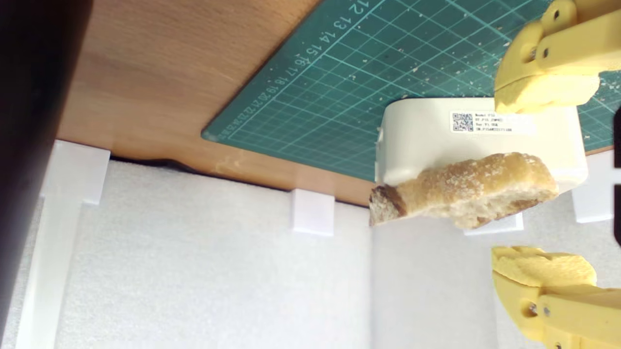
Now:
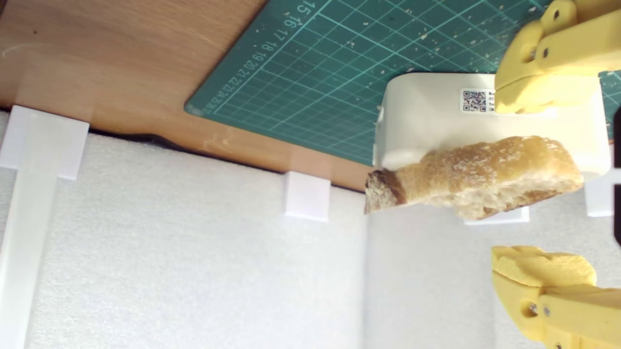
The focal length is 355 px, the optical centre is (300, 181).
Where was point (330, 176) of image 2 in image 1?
[334, 192]
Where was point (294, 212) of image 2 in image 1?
[301, 227]
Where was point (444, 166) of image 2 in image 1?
[438, 181]
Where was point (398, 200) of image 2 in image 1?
[399, 213]
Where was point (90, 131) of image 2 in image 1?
[111, 158]
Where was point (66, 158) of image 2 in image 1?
[89, 184]
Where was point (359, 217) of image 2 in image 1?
[364, 230]
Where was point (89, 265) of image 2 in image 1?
[111, 284]
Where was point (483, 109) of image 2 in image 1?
[471, 129]
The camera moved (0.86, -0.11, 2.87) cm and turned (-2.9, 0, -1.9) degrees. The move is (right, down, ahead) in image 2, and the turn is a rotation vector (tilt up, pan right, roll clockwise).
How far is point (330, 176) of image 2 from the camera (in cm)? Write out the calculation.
Same point in image 1: (334, 192)
Lens distortion: small
Corrected for the turn = (334, 192) rotated by (2.9, 0, 1.9) degrees = (334, 175)
Parallax in x = 334 - 330 = 4 px, too small to triangulate
Depth by eye ≈ 53.3 cm
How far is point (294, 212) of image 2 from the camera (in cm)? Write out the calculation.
Same point in image 1: (301, 227)
Lens distortion: small
Corrected for the turn = (301, 227) rotated by (2.9, 0, 1.9) degrees = (300, 209)
Parallax in x = 300 - 294 = 6 px, too small to triangulate
Depth by eye ≈ 52.4 cm
